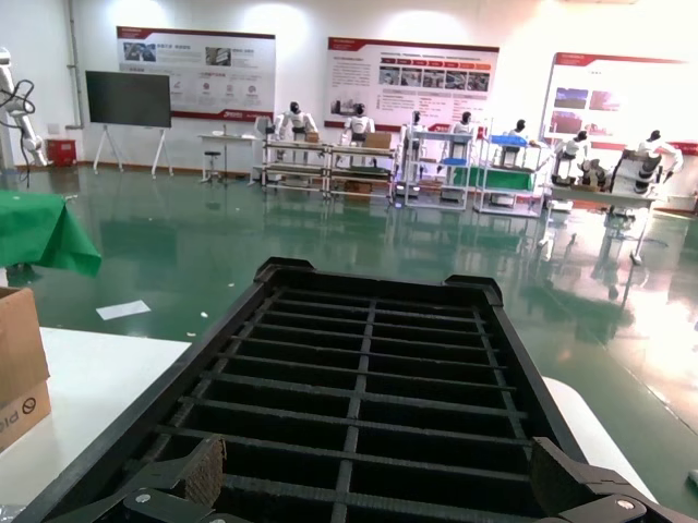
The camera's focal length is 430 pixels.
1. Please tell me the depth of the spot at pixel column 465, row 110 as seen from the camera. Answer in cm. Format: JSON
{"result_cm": 596.4}
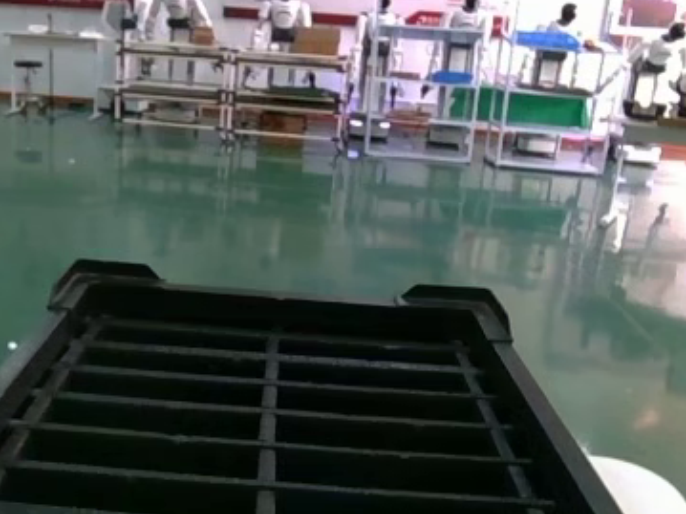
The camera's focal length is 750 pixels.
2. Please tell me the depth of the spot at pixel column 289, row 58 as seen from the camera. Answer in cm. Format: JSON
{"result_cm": 581.8}
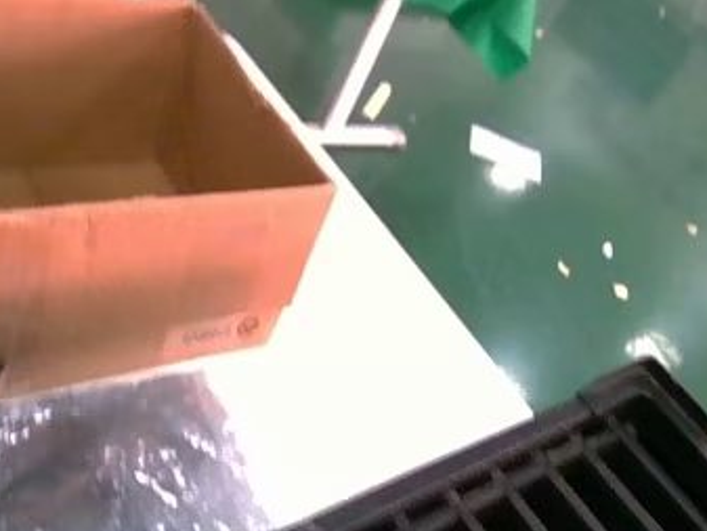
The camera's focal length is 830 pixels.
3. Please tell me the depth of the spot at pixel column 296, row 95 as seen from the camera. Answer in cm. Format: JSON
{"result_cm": 249.2}
